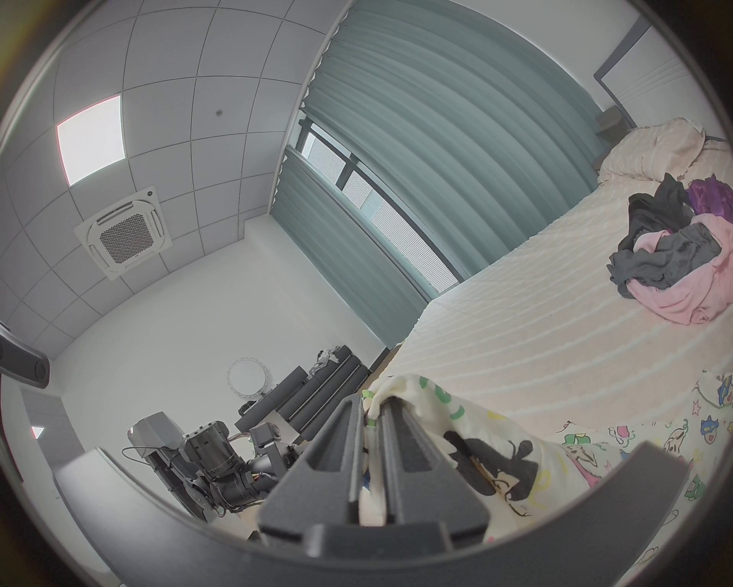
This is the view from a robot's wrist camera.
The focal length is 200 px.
(1) How far back from the lens is the point at (243, 230), in m?
Solution: 2.86
(2) Distance of the point at (435, 159) relative to the point at (417, 182), in m?
Solution: 0.25
(3) Find the distance between the point at (264, 206) and the camera. Give it in m.
Solution: 2.81
